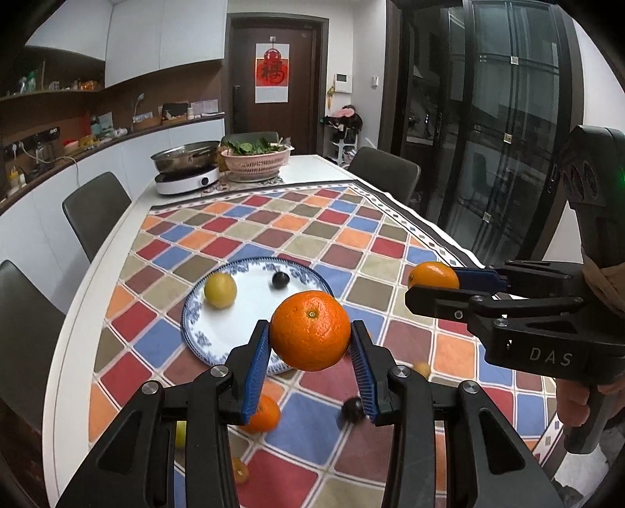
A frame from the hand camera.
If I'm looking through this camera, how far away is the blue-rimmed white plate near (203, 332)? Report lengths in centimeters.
28.2
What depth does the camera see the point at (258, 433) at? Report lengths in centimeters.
19.4
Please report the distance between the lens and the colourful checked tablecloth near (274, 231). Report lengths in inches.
20.1
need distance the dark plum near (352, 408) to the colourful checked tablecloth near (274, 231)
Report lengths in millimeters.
393
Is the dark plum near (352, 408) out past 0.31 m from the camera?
No.
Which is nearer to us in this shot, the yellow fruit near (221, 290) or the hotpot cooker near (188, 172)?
yellow fruit
